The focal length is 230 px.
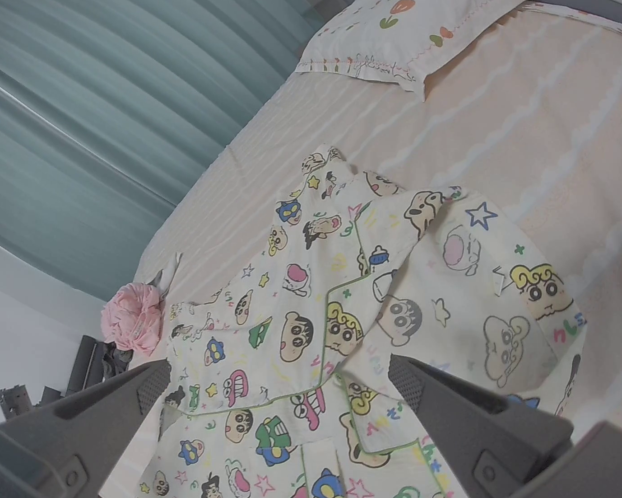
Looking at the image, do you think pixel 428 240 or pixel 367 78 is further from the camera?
pixel 367 78

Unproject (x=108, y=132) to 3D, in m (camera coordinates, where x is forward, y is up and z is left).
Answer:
(1.036, 0.754, 1.258)

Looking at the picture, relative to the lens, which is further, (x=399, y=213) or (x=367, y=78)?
(x=367, y=78)

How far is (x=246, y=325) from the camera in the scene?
1.024ft

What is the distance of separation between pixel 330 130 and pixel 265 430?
482 millimetres

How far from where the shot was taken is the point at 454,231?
178 mm

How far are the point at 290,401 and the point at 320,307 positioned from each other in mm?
102

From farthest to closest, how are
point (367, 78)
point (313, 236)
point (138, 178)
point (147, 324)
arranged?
point (138, 178) > point (147, 324) > point (367, 78) > point (313, 236)

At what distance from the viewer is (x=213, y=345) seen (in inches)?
12.81

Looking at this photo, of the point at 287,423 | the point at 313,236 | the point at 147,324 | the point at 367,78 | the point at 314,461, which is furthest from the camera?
the point at 147,324

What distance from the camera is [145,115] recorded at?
106.5 centimetres

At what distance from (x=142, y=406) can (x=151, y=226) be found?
1.90 metres

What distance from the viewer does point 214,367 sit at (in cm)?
30.5

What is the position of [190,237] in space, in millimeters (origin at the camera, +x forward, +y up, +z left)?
(736, 41, 414)

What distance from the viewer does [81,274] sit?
161.7 centimetres

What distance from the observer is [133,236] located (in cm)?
154.8

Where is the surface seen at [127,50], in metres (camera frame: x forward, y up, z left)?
(0.792, 1.127, 0.971)

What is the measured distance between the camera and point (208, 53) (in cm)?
97.5

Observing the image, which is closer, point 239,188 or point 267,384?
point 267,384

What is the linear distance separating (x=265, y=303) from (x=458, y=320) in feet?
0.76

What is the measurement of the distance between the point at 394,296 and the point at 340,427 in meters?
0.12

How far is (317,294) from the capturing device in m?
0.25

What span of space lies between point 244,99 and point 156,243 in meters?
1.02
